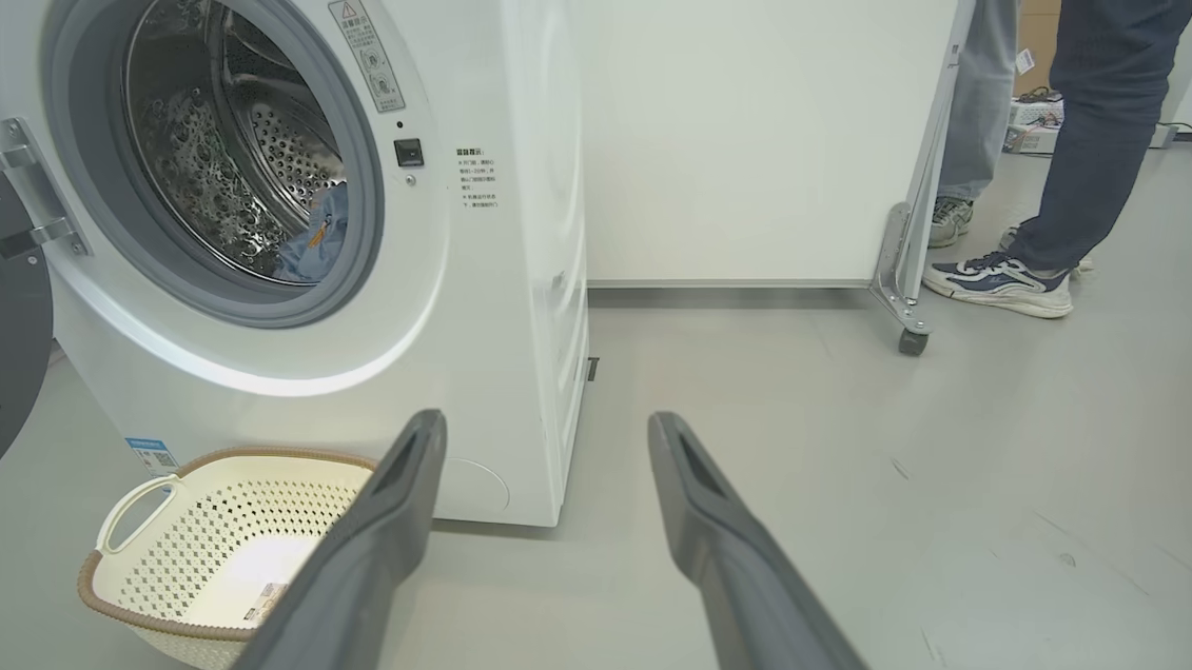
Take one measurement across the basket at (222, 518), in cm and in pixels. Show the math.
Actual size ≈ 22.0 cm
Opposite edges: (137, 634), (275, 448)
Apparent size = √((275 − 137)² + (634 − 448)²) = 232 px
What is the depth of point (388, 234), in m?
0.433
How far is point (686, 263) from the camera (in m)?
0.997
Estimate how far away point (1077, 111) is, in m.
0.769
